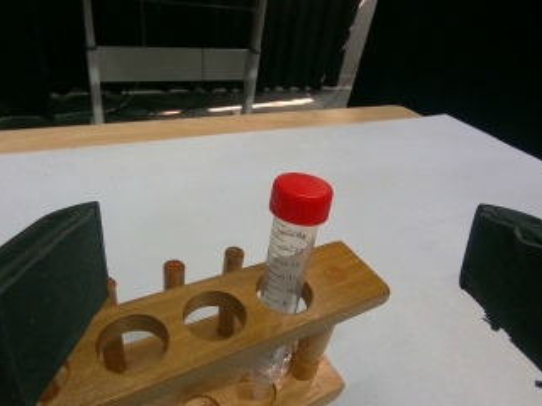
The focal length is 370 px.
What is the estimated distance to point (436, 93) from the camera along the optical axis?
4.221 ft

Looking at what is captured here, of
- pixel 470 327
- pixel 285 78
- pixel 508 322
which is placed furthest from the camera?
pixel 285 78

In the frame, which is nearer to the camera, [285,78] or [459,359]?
[459,359]

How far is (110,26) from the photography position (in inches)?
65.65

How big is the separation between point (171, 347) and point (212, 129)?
41.5 cm

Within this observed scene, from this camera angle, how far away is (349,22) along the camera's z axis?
2468mm

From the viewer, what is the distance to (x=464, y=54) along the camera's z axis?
1.172 meters

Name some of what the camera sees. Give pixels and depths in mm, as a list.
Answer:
- wooden rack (331, 288): 153 mm

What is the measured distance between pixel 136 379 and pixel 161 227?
0.195 meters

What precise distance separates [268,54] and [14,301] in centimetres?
245.2

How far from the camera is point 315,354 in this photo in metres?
0.182

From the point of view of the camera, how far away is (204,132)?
49.0 centimetres

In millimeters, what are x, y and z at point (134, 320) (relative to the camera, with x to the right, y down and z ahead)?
(-48, 42, 127)

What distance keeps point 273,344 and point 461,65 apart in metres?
1.307

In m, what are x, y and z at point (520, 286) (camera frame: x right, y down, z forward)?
(0.048, 0.016, 0.073)

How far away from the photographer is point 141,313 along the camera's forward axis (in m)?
0.126

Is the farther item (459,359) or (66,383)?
(459,359)

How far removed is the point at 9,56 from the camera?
4.520ft
